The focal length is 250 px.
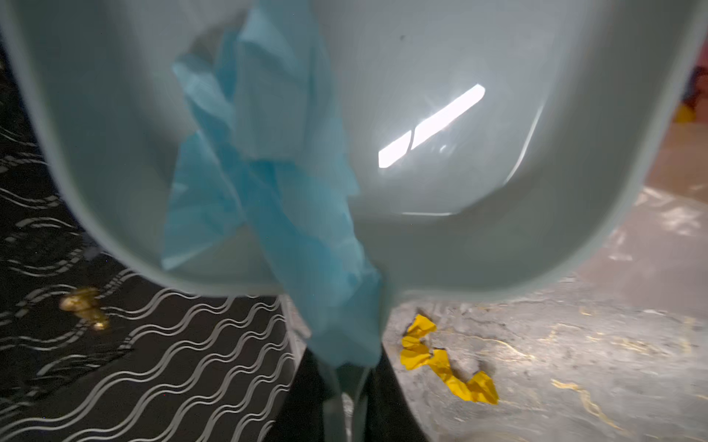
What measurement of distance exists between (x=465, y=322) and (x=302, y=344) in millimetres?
337

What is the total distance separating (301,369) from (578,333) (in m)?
0.368

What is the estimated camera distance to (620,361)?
27.4 cm

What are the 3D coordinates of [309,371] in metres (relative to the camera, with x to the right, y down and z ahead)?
(-0.011, 0.045, 0.073)

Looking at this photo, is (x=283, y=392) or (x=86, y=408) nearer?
(x=86, y=408)

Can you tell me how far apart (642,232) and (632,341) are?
11.1cm

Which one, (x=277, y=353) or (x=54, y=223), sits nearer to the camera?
(x=54, y=223)

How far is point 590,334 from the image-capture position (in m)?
0.285

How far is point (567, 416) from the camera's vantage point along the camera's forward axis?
0.300 metres

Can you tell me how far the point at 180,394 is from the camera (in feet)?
1.246

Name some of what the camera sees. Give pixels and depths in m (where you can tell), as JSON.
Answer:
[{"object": "twisted yellow paper scrap", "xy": [444, 364], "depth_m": 0.361}, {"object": "pale blue dustpan", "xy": [459, 229]}, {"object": "crumpled light blue scrap", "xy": [268, 172]}]

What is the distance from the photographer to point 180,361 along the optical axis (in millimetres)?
391

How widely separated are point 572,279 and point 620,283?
0.040m

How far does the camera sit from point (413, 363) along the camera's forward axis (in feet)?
1.239

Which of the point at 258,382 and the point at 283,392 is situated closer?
the point at 258,382

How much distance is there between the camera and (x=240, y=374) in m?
0.463

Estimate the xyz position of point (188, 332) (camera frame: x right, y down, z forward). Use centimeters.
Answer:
(-26.5, 19.2, 41.2)

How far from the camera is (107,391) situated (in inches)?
12.53
